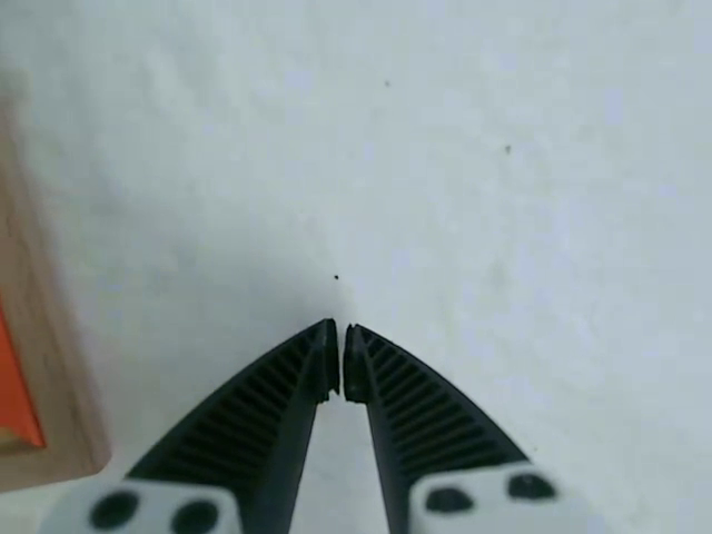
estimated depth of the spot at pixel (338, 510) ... 14.0 centimeters
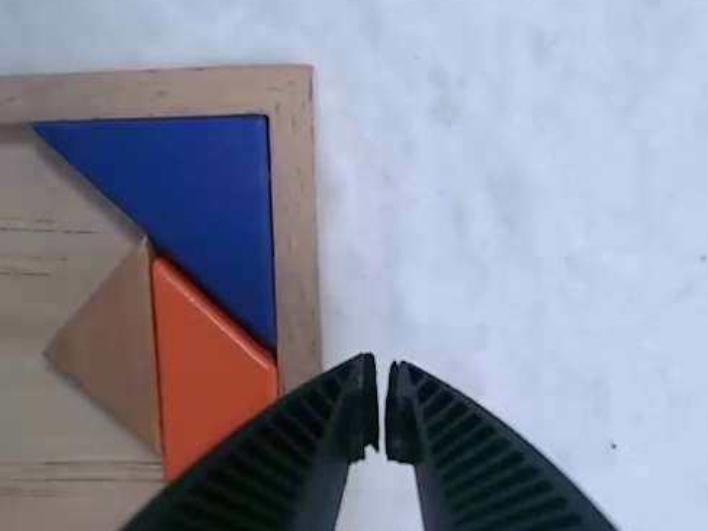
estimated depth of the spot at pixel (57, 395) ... 15.5 centimeters
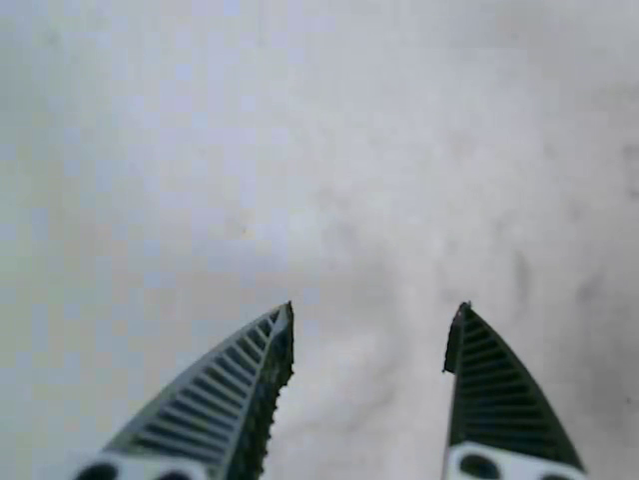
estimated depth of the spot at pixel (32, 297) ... 15.5 centimeters
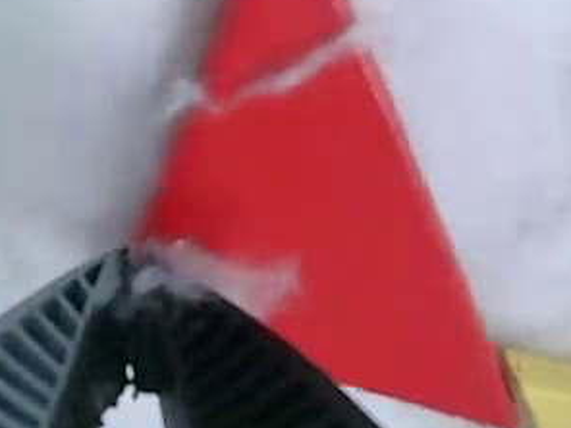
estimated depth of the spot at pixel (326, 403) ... 10.1 centimeters
